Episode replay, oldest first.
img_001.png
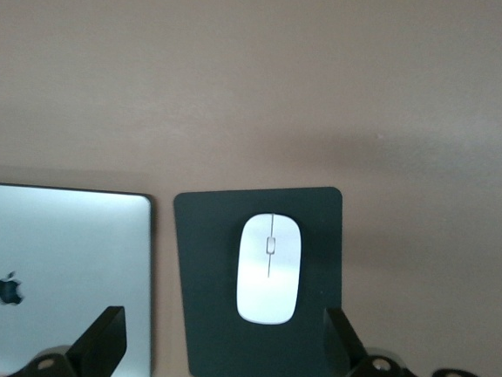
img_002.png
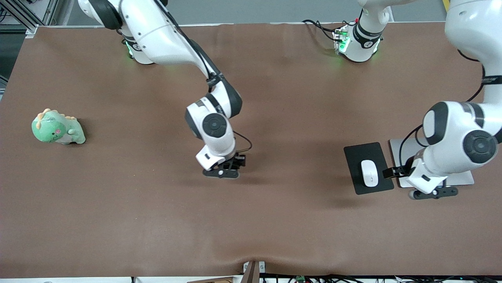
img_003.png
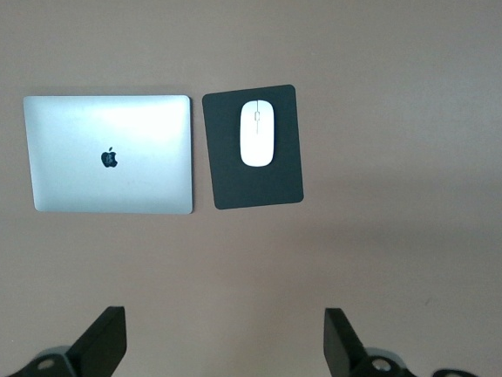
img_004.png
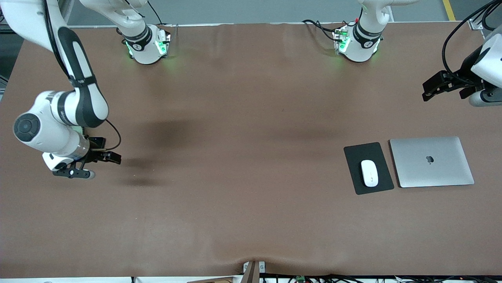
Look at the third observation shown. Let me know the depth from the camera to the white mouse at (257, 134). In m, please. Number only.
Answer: 0.585
